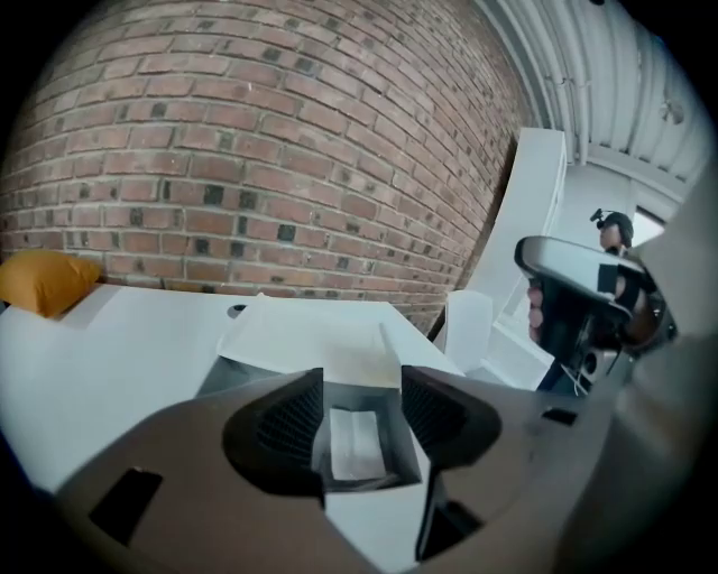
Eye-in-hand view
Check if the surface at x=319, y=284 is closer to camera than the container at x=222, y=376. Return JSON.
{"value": false}
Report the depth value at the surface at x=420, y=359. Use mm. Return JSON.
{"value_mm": 385}
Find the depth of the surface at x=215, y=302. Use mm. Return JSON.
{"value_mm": 324}
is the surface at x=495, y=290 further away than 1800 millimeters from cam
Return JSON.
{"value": false}
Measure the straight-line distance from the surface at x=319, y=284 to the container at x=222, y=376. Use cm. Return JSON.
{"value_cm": 36.3}
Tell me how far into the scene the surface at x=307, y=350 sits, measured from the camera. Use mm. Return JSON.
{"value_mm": 221}
